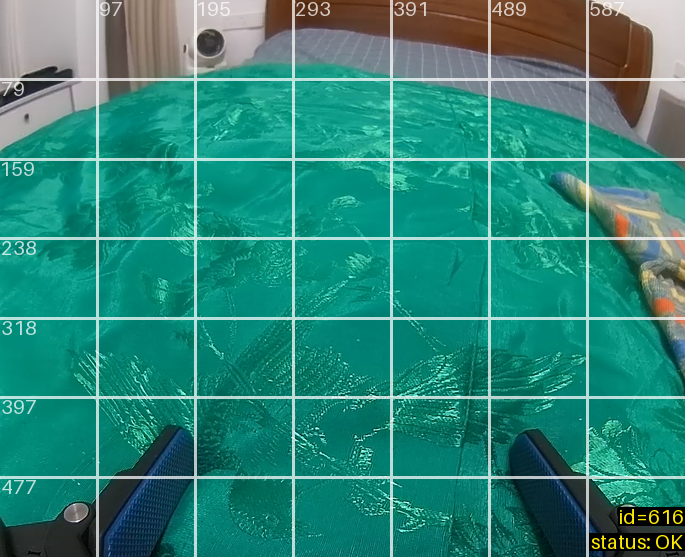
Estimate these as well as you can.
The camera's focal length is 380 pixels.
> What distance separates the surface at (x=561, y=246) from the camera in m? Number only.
0.180
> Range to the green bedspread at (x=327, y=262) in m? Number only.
0.149
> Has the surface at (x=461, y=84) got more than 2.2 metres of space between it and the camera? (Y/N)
N
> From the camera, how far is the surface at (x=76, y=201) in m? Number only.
0.201
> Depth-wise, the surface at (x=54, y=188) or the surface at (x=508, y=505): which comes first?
surface at (x=508, y=505)
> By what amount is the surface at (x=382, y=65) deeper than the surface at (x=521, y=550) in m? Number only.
1.059
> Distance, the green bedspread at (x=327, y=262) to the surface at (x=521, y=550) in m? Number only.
0.120
